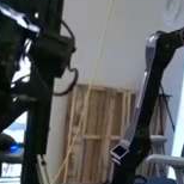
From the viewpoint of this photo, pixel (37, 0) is 69.6 cm away.
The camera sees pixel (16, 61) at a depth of 67.1 cm.
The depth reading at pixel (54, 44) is 71.0 cm.
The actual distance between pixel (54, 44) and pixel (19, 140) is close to 36.4 cm.
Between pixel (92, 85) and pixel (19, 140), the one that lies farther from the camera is pixel (92, 85).
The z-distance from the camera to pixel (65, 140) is 358.6 cm.
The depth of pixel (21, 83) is 66.6 cm.
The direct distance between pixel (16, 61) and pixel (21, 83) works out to 3.6 cm.
